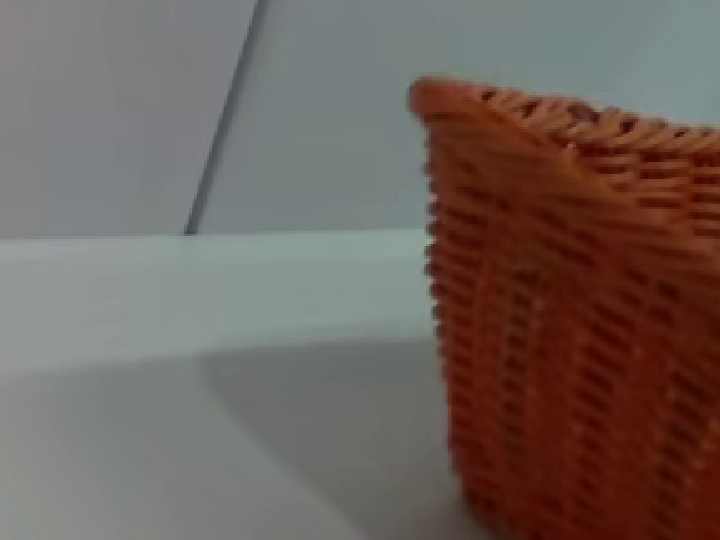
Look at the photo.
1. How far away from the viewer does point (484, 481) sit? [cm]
Approximately 36.0 cm.
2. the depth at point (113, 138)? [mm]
Point (113, 138) sits about 441 mm away.
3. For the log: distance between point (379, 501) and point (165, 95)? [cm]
Roughly 14.9 cm.
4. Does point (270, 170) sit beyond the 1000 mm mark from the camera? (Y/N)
N.
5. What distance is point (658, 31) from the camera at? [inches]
Around 23.0 in.
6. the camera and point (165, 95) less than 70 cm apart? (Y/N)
Y.
